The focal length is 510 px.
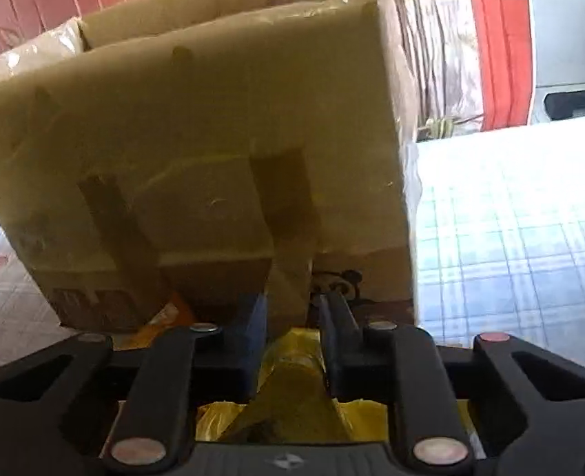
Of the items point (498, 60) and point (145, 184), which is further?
point (498, 60)

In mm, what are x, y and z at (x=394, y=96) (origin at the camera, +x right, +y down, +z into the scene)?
(48, -65, 229)

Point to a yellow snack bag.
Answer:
(293, 394)

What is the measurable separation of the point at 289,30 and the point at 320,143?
57 millimetres

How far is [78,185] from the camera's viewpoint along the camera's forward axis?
0.287 m

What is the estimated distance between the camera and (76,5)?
0.567 metres

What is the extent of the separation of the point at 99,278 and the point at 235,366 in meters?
0.280

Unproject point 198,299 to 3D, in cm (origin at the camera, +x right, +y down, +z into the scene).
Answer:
(-6.0, 4.0, 32.9)

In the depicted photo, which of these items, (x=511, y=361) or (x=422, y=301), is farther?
(x=422, y=301)

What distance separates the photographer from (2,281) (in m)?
0.483

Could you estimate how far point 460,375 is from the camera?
89 millimetres

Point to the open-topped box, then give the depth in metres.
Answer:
(190,131), 0.249 metres

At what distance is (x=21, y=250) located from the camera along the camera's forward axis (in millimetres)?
344

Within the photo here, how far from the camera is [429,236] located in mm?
399

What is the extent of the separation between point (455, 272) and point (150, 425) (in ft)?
1.070

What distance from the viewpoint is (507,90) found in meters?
0.697

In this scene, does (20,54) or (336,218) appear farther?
(20,54)

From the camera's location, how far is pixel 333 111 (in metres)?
0.232

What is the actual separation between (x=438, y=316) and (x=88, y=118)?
25.0 cm
